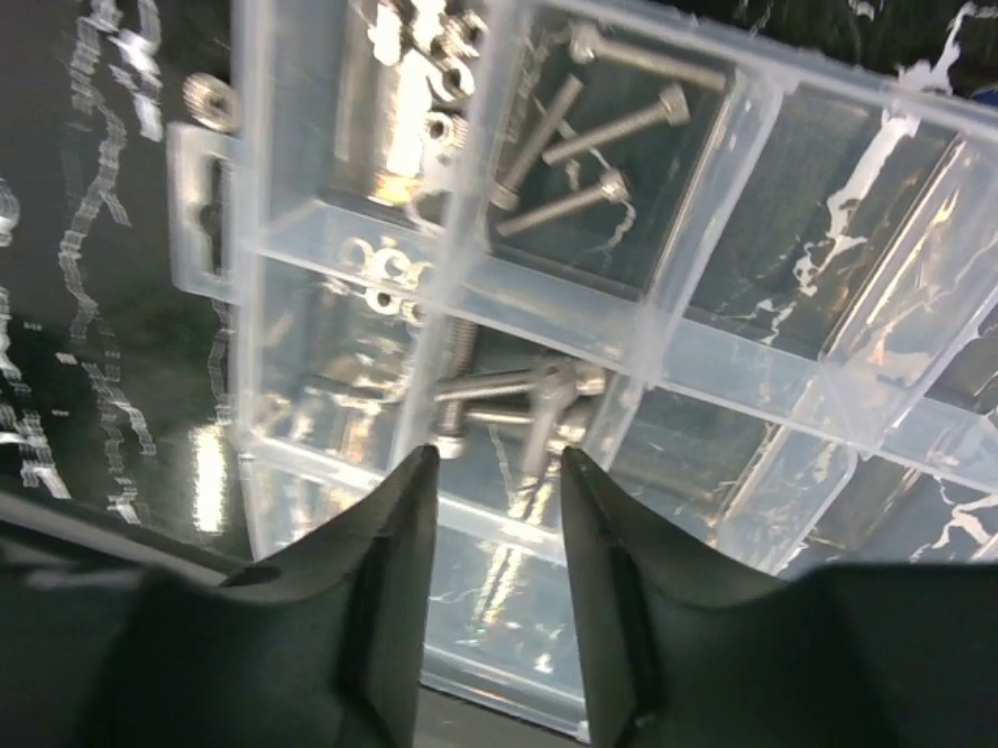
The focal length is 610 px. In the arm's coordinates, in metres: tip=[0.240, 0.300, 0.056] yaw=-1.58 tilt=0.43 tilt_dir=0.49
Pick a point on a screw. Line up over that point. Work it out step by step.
Screw: at (671, 109)
Spot straight below the gripper: (528, 382)
Error right in the image ~ 0.033 m
Error up in the image ~ 0.076 m
Image right, in the arm's axes = (cos(yaw), sin(yaw)) = (cos(-1.58), sin(-1.58)) = (-0.009, -1.000)
Image up, in the arm's axes = (-sin(yaw), cos(yaw)) = (1.000, -0.009)
Move = error right * image right + error up * image up = 0.033 * (-0.009, -1.000) + 0.076 * (1.000, -0.009) = (0.076, -0.034) m
Goal = tip + move = (0.240, 0.300) + (0.076, -0.034) = (0.316, 0.266) m
Distance to move = sqrt(0.076**2 + (-0.034)**2) = 0.083 m
Lined up to begin with (within 0.02 m)? 0.083 >= 0.02, so no
